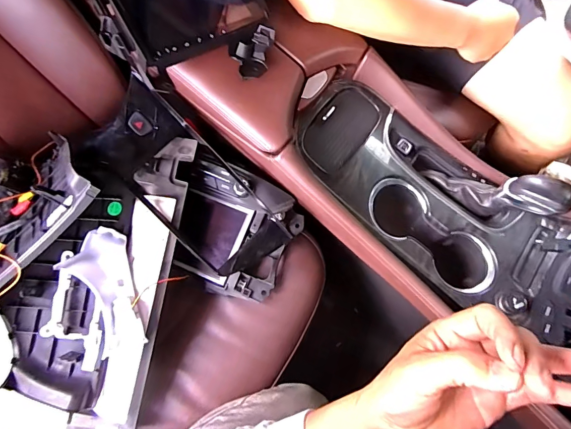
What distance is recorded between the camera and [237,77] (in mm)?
465

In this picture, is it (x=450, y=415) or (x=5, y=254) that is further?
(x=5, y=254)

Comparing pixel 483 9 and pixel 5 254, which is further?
pixel 483 9

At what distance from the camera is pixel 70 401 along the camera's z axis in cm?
44.7

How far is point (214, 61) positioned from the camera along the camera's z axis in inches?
17.67

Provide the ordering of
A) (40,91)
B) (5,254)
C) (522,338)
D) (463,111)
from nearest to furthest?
1. (522,338)
2. (5,254)
3. (40,91)
4. (463,111)

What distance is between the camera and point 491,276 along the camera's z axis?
54.3 cm

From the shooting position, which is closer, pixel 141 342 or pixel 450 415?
pixel 450 415

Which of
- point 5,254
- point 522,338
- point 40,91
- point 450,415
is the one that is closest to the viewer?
point 522,338

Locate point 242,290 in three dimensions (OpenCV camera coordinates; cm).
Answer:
(-6.5, 11.3, 55.5)

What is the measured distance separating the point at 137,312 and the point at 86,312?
0.246 feet

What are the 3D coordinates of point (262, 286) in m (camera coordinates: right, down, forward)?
(-0.036, 0.107, 0.558)

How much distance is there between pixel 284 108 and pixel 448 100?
0.361 meters

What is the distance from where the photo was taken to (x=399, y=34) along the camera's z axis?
19.95 inches

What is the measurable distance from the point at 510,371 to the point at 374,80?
0.451 meters

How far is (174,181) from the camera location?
519 millimetres

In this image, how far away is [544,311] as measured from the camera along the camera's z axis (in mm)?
494

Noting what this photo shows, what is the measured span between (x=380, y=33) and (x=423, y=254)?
0.317m

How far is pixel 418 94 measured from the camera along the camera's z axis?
2.302 feet

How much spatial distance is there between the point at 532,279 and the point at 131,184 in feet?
1.934

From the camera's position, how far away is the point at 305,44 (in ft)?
1.691

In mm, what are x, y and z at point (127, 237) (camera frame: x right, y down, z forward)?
(-223, 33, 513)

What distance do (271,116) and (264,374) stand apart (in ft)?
1.215
